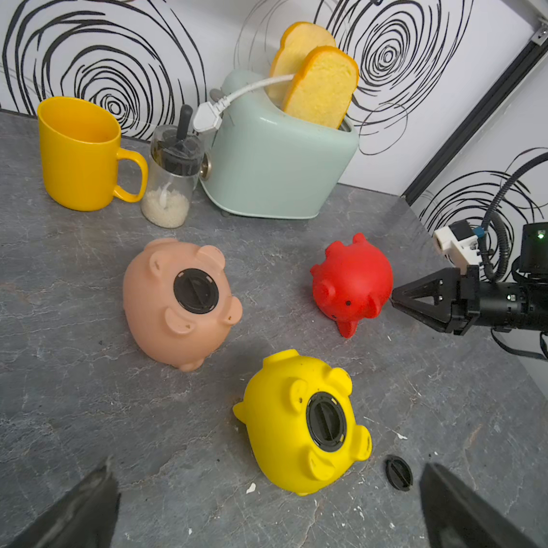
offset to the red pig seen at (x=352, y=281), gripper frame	11 cm to the right; 10 cm down; 33 cm forward
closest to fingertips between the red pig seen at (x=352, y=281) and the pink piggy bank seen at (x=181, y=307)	the pink piggy bank
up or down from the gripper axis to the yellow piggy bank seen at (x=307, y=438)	down
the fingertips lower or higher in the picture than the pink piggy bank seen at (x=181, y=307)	lower
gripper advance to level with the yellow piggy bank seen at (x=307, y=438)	12 cm
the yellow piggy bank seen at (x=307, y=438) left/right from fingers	3 cm to the right
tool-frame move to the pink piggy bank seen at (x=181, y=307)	8 cm to the left; 5 cm down; 19 cm forward
